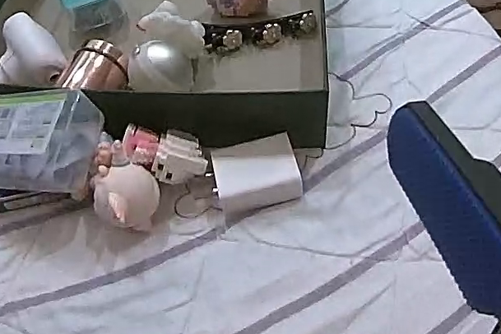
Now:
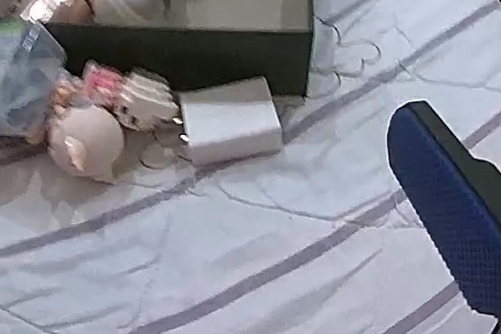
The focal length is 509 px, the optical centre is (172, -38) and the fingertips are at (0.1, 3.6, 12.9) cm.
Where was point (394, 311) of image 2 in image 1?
out of view
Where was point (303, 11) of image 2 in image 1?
[319, 70]
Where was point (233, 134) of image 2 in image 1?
[259, 185]
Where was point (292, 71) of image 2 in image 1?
[311, 126]
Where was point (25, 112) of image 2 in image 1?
[70, 171]
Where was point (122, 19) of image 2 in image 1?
[155, 85]
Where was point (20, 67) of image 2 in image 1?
[64, 131]
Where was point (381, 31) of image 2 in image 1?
[392, 83]
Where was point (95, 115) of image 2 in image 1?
[133, 172]
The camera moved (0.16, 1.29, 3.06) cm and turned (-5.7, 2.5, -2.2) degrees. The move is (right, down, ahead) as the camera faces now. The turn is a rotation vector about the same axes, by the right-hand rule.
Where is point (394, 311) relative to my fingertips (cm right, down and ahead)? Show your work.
In image 1: out of view, so can't triangulate
Depth by eye ≈ 17.5 cm
Right of the camera ≈ 10.2 cm
Down from the camera ≈ 15.9 cm
From the fingertips = (right, down, depth) − fingertips = (10.2, 15.9, 17.5) − (0.1, 3.6, 12.9) = (10.1, 12.3, 4.6) cm
Would the fingertips close on that exact spot? no
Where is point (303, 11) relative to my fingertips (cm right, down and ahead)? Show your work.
In image 1: (319, 70)
Lens distortion: too large to triangulate
Depth by eye ≈ 33.6 cm
Right of the camera ≈ 8.9 cm
Down from the camera ≈ 3.3 cm
From the fingertips = (right, down, depth) − fingertips = (8.9, 3.3, 33.6) − (0.1, 3.6, 12.9) = (8.8, -0.3, 20.7) cm
Would the fingertips close on that exact spot? no
